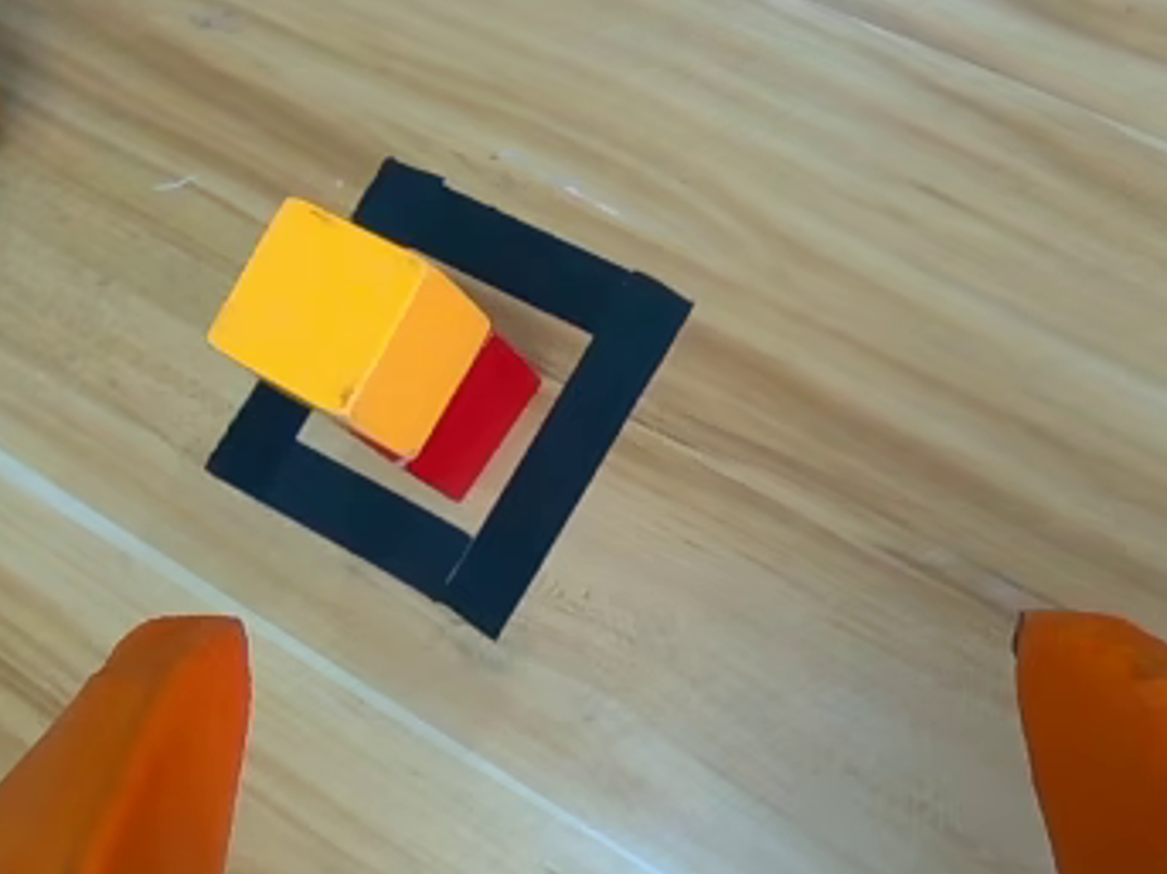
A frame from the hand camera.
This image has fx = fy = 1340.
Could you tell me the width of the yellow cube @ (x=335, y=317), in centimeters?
5.2 cm

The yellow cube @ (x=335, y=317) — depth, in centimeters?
28.4 cm

